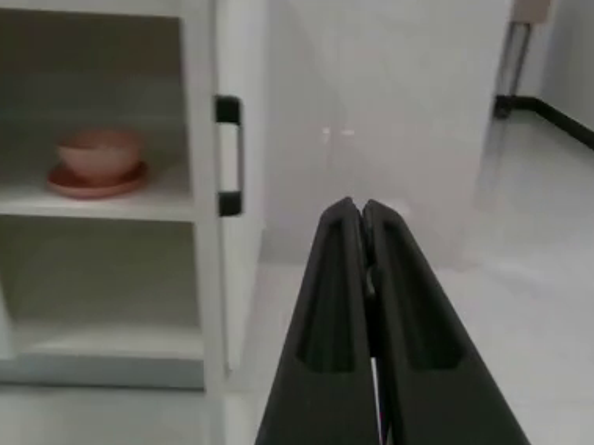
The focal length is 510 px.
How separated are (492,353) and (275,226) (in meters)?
0.653

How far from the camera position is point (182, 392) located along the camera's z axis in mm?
882

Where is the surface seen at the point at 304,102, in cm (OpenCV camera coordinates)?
(2.0, -29.2, 125.3)

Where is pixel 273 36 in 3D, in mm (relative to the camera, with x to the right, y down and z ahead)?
(-53, -424, 1178)

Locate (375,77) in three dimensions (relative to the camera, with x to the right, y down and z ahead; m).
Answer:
(0.188, -0.346, 1.220)

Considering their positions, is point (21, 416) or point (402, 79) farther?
point (402, 79)

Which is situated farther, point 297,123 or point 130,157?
point 297,123

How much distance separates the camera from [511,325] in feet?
3.534

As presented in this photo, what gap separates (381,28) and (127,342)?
33.61 inches

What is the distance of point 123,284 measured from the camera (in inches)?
37.95

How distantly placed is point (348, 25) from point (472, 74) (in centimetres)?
31.9

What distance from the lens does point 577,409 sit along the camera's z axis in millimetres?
883

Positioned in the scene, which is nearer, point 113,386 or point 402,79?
point 113,386

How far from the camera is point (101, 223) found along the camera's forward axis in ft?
3.692

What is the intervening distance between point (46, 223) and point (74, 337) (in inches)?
12.19

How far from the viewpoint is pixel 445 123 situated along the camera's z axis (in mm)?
1271

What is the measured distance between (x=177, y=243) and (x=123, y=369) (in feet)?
0.922

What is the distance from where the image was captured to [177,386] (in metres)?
0.880

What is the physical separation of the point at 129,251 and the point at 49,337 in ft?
0.696

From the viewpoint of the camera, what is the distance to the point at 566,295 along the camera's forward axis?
3.791ft

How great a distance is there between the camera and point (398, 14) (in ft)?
3.770
